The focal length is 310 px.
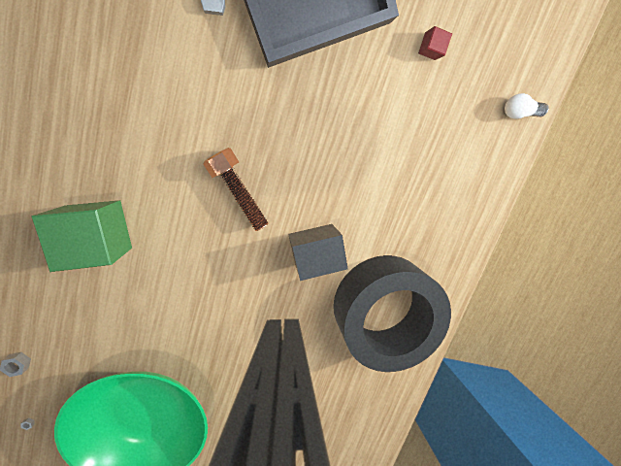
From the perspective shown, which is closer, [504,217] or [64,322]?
[64,322]

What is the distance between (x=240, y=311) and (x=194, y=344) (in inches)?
2.45

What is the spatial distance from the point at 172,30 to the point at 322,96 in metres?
0.138

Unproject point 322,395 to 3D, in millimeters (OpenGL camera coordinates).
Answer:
(15, -202, -388)

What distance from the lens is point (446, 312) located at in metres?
0.325

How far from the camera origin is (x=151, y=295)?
0.320 m

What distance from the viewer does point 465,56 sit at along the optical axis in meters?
0.305

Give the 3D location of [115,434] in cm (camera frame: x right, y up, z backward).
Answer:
(-21.7, -22.4, -34.9)

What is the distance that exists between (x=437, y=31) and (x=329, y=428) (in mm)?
458

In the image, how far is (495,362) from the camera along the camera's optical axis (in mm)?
1618

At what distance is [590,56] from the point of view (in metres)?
1.258

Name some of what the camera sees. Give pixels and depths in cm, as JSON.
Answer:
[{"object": "bowl", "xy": [131, 422], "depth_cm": 35.1}, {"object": "bolt", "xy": [243, 197], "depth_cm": 29.1}, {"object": "block", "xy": [318, 251], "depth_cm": 28.9}, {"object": "cube", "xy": [82, 235], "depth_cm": 25.0}, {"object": "bulb", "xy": [525, 107], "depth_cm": 30.5}, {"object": "nut", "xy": [13, 368], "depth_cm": 31.3}]

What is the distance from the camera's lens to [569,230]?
1469 mm

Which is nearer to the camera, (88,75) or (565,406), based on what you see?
(88,75)

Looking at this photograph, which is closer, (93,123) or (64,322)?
(93,123)

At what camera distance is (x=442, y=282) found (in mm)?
371

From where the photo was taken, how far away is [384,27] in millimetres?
287

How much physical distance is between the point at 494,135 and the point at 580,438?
5.179ft
